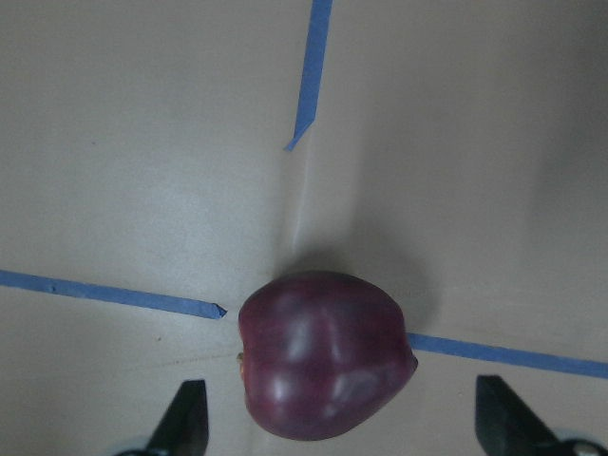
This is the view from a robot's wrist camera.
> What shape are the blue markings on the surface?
They are long, narrow, straight strips.
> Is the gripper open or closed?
The gripper is open, with its two fingers spread apart.
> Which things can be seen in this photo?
A dark red apple-like object, strips of blue tape on a pale surface, and two dark gripper fingers are in view.
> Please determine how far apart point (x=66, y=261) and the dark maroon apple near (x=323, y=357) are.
approx. 16.8cm
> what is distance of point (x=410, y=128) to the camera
approx. 23.1cm
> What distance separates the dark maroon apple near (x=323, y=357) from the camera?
approx. 19.3cm
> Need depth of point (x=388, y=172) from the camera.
approx. 23.7cm
